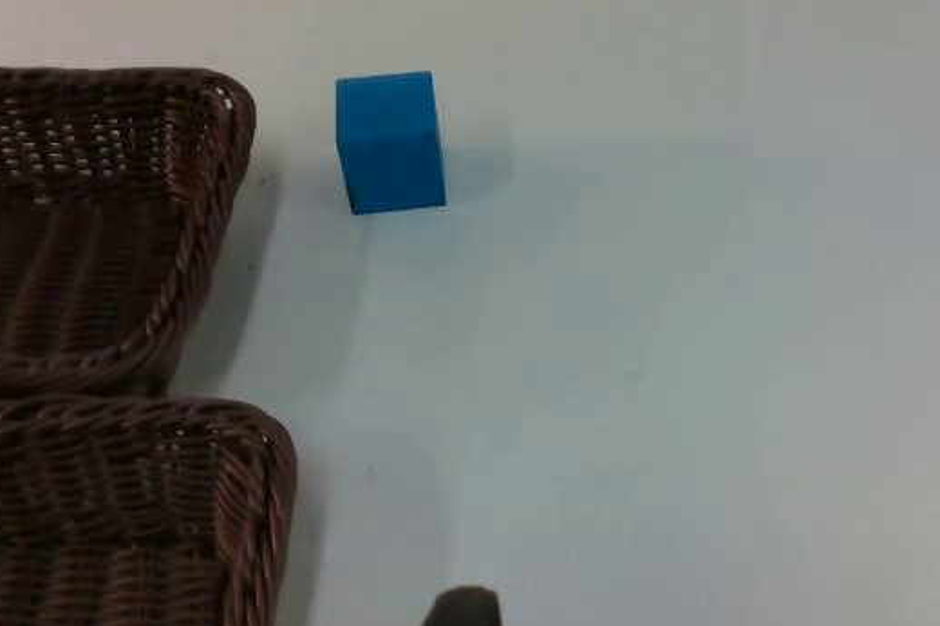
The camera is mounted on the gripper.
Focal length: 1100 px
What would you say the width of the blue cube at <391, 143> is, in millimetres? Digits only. 49
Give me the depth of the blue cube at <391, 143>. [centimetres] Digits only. 54.0
